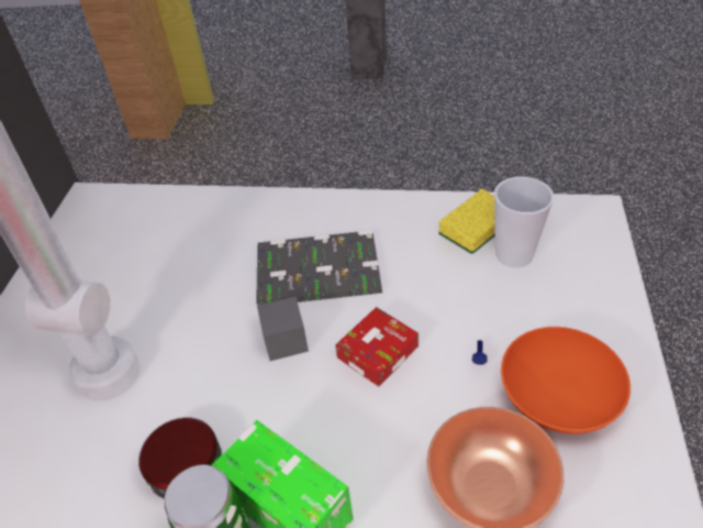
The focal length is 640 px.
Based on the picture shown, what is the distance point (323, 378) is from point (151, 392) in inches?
8.31

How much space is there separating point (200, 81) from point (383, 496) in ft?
7.185

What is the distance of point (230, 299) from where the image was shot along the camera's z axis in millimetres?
881

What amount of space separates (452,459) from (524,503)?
8.3 centimetres

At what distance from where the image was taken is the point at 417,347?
2.630ft

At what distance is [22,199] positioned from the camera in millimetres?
590

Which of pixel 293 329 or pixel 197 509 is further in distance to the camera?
pixel 293 329

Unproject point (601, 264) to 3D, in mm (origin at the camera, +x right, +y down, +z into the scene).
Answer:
(342, 1, 881)

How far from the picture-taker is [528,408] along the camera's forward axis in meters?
0.724

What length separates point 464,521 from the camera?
60.2 centimetres

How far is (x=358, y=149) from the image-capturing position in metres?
2.334

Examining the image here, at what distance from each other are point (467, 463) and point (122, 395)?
41.8cm

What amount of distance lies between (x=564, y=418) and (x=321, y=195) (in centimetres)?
50.5

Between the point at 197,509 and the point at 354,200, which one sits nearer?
the point at 197,509

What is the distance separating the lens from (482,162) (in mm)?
2231

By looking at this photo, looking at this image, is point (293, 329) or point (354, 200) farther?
point (354, 200)

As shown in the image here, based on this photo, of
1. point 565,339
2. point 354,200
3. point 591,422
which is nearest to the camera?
point 591,422

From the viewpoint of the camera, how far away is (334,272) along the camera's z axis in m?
0.891

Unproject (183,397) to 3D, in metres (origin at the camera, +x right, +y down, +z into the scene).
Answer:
(-0.202, 0.161, 0.775)

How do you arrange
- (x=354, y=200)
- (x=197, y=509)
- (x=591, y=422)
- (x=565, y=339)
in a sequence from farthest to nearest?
1. (x=354, y=200)
2. (x=565, y=339)
3. (x=591, y=422)
4. (x=197, y=509)

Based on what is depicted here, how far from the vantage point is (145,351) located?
828 mm

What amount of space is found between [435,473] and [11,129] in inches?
29.68

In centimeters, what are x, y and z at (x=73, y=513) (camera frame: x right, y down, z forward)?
(-29.6, 26.4, 68.3)
